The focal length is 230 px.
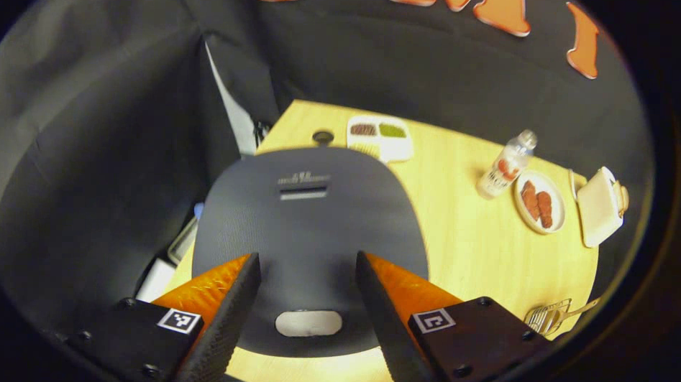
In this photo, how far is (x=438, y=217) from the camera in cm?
45.0

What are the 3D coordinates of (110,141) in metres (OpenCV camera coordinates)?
(-0.632, -0.137, 0.381)

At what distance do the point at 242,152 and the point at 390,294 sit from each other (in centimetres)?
132.5

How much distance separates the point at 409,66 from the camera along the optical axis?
0.520 meters

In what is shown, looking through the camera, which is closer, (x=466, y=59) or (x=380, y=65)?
(x=466, y=59)

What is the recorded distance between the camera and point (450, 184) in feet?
1.649

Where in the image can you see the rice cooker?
(307, 232)

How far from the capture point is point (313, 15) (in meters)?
0.458

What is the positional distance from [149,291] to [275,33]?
122.0cm

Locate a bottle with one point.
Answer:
[506,165]

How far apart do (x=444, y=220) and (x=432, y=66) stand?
0.437 m

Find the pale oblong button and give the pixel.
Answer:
(309, 323)

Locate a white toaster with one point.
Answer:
(598, 207)

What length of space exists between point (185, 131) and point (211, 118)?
16.4 centimetres

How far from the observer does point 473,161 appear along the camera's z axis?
0.549 metres

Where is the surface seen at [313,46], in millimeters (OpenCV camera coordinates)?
(-63, -495, 563)

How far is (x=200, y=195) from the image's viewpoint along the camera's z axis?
978 millimetres

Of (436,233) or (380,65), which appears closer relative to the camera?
(436,233)

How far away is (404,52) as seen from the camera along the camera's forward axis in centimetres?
48.6

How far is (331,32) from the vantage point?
0.502 metres

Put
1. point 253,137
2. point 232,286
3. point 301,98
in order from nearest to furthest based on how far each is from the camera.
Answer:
point 232,286, point 301,98, point 253,137

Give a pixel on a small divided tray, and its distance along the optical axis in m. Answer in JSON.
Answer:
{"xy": [379, 137], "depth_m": 0.581}

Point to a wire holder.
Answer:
[548,318]
